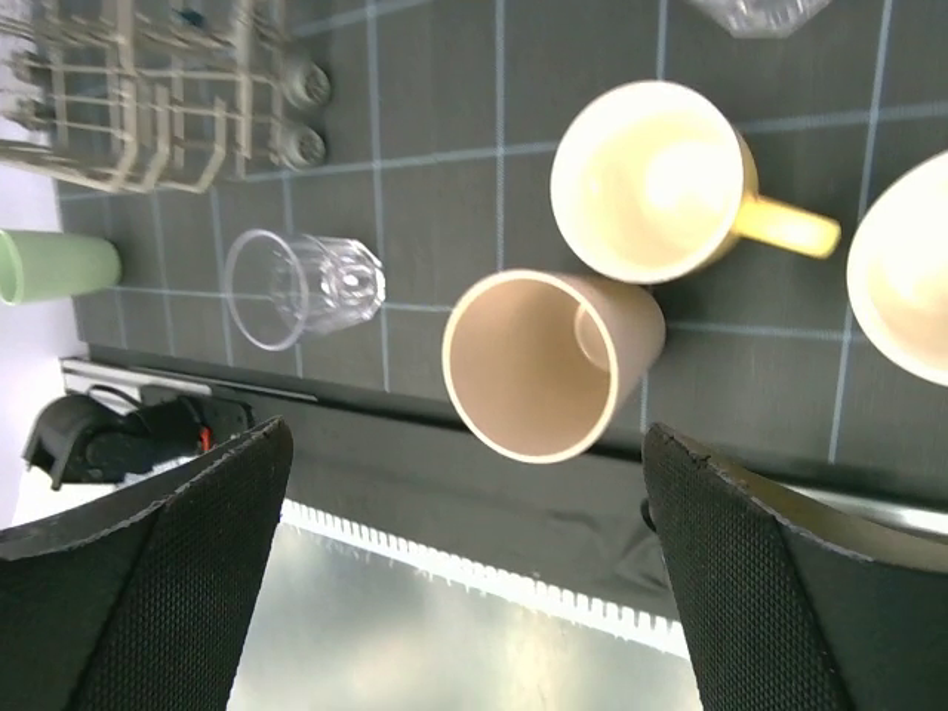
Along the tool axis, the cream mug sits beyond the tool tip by 0.208 meters.
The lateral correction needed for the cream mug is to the right.
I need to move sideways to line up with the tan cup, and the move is 0.041 meters right.
